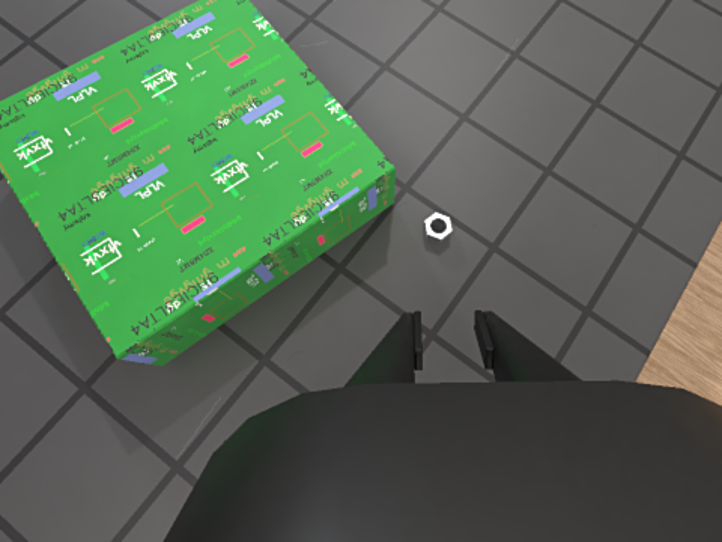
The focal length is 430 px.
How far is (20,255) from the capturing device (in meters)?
0.229

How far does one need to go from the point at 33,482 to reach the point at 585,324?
0.844 ft

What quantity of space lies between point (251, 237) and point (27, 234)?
0.418 ft

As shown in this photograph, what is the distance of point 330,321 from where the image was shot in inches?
8.30

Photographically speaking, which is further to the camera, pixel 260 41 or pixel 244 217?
pixel 260 41

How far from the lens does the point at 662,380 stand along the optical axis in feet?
2.895

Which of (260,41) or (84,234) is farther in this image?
(260,41)

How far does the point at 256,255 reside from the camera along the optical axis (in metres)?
0.183

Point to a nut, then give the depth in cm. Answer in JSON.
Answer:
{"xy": [438, 220], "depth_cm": 21.9}

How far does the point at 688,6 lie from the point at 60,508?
1.432ft

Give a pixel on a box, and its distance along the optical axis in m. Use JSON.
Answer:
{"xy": [185, 173], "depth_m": 0.195}

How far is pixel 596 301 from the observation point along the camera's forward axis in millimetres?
206

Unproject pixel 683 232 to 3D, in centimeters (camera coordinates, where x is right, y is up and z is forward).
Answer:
(17.4, 2.1, 21.4)

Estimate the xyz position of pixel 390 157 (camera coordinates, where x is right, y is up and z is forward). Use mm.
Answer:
(17, 63, 235)

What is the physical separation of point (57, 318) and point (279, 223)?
0.392ft

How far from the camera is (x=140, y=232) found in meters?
0.188

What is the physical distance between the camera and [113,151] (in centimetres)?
20.0

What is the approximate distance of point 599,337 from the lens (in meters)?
0.201
